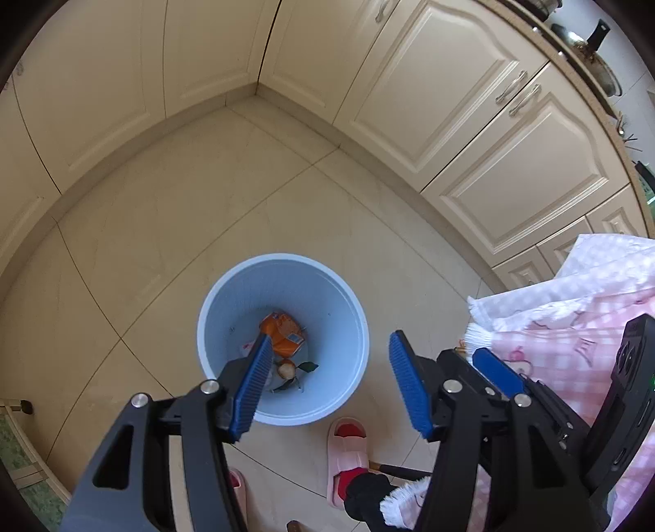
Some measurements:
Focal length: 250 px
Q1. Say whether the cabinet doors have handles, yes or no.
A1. Yes, the cabinet doors have handles.

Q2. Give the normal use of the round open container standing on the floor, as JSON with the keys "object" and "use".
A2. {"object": "bin", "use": "holding rubbish"}

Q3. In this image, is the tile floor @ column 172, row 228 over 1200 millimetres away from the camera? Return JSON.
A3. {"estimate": false}

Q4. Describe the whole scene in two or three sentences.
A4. The view looks down on a kitchen floor with shiny beige tiles, bordered by cream cabinets with raised panels. A pale blue bin with some rubbish in it stands on the floor, and black gripper arms with blue pads reach in from the bottom. On the right there is pink and white checked fabric, with a foot in a pink slipper below it.

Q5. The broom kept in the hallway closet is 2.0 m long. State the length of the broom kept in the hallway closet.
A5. 2.0 m

